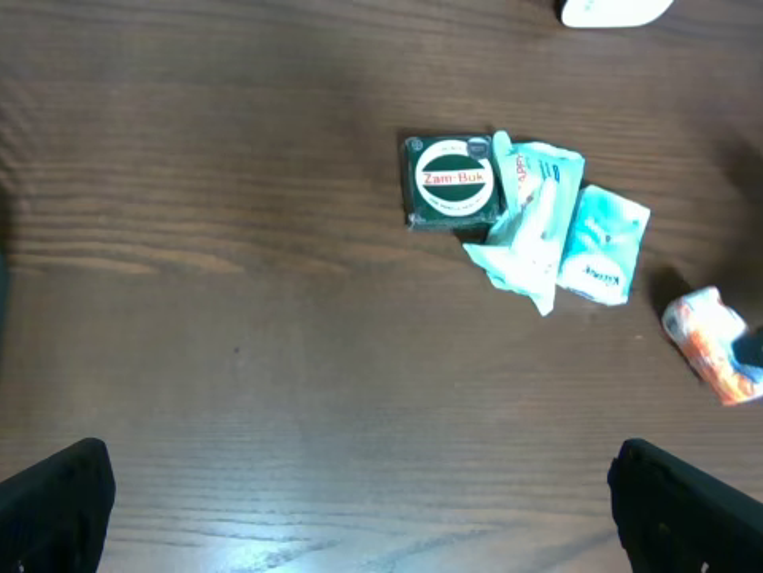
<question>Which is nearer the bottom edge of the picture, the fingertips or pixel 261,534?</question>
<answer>Pixel 261,534.</answer>
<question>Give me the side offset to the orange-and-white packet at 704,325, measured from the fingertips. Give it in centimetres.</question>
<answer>24.1 centimetres right.</answer>
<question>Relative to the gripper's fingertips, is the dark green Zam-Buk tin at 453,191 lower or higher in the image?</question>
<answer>Higher.</answer>
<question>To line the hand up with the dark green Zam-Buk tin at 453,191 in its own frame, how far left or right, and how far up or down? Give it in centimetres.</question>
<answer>6.8 centimetres right, 2.6 centimetres down.</answer>
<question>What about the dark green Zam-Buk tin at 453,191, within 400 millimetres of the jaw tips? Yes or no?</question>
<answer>Yes.</answer>
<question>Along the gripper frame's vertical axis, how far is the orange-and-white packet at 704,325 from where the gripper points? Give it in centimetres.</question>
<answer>10.7 centimetres down.</answer>
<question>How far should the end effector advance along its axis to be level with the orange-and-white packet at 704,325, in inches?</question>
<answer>9.3 inches.</answer>
